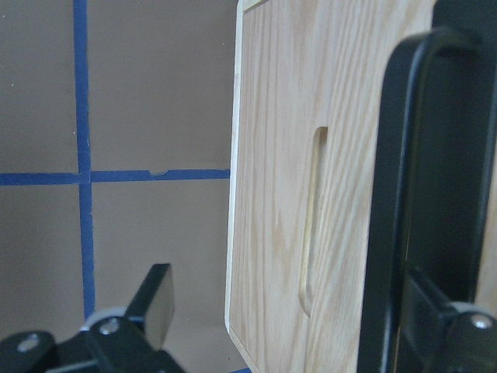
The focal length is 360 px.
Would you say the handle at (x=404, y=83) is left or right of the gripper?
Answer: Right.
